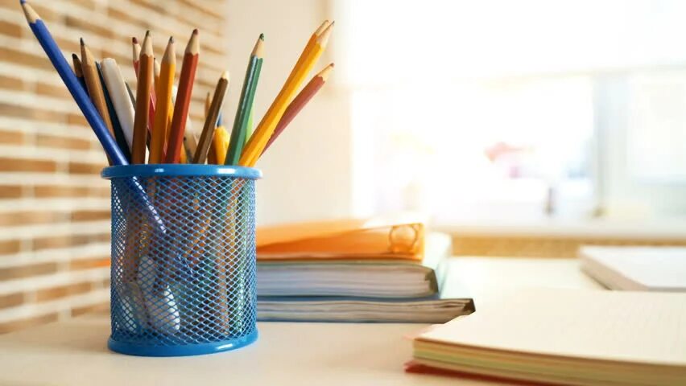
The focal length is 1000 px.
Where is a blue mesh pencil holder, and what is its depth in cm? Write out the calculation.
Location: (182, 258)
Edge pixels: (180, 355), (185, 165)
Size in the image = √((185 - 180)² + (355 - 165)²) = 190 px
Physical size ≈ 9.9 cm
Distance = focal length · physical size / size in the image = 1000 · 9.9 / 190 = 52.1 cm
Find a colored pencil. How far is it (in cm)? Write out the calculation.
Location: (283, 100)
Edge pixels: (242, 164), (332, 22)
Size in the image = √((332 - 242)² + (164 - 22)²) = 168 px
Physical size ≈ 9.0 cm
Distance = focal length · physical size / size in the image = 1000 · 9.0 / 168 = 53.6 cm
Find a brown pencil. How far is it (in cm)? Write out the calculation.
Location: (182, 100)
Edge pixels: (171, 162), (196, 29)
Size in the image = √((196 - 171)² + (162 - 29)²) = 135 px
Physical size ≈ 7.0 cm
Distance = focal length · physical size / size in the image = 1000 · 7.0 / 135 = 51.9 cm
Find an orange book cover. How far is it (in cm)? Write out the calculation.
Location: (345, 240)
Edge pixels: (256, 243), (423, 235)
Size in the image = √((423 - 256)² + (243 - 235)²) = 167 px
Physical size ≈ 10.4 cm
Distance = focal length · physical size / size in the image = 1000 · 10.4 / 167 = 62.3 cm
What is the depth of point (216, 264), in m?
0.53
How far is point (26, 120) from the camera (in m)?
0.83
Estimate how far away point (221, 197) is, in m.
0.53
